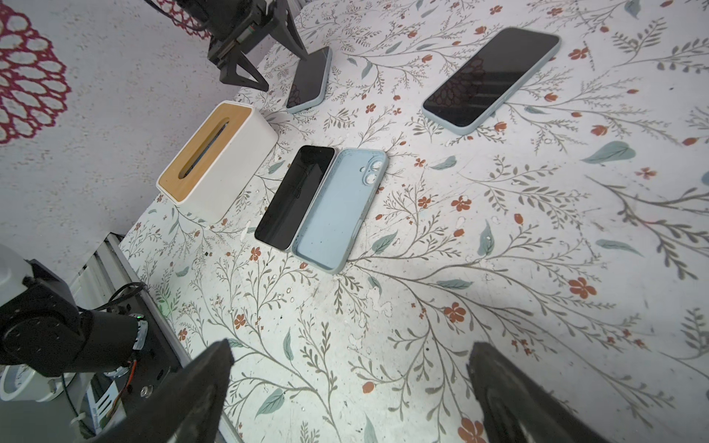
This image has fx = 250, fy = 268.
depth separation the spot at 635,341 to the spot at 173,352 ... 5.7 inches.
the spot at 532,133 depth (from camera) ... 9.7 inches.
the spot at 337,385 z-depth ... 8.6 inches.
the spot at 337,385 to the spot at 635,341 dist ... 8.4 inches.
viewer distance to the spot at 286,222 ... 12.6 inches.
